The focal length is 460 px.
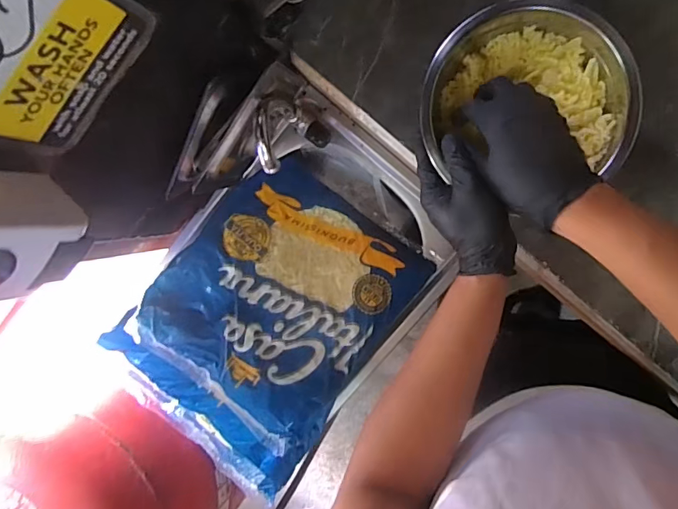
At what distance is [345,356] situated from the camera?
619mm

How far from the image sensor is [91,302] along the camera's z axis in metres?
1.068

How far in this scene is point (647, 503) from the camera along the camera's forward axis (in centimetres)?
27.5

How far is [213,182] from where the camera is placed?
68.8 cm

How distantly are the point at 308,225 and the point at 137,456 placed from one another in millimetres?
359

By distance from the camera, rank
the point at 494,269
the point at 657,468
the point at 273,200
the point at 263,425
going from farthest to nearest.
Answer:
the point at 273,200 > the point at 263,425 > the point at 494,269 > the point at 657,468

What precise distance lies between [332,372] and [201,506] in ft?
0.860

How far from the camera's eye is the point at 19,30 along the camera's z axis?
0.301 m

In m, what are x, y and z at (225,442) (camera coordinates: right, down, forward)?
(-0.151, 0.252, 0.642)

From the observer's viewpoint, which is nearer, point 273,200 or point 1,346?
point 273,200

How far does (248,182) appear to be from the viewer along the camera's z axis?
0.665m

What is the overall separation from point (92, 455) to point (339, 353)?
0.987 ft

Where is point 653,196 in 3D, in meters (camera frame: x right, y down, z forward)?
(0.358, -0.066, 0.500)

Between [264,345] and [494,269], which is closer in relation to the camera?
[494,269]

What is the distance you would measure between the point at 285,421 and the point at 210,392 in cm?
10.9

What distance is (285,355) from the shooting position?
0.613 m

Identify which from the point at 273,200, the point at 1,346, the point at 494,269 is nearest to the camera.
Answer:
the point at 494,269

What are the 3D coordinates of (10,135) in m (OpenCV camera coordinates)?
(-0.237, -0.087, 0.354)

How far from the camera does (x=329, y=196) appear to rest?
675mm

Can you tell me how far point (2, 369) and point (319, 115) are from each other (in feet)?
2.386

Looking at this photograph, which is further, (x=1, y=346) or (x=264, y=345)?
(x=1, y=346)

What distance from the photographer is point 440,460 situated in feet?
1.334

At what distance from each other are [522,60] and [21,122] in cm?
43.8
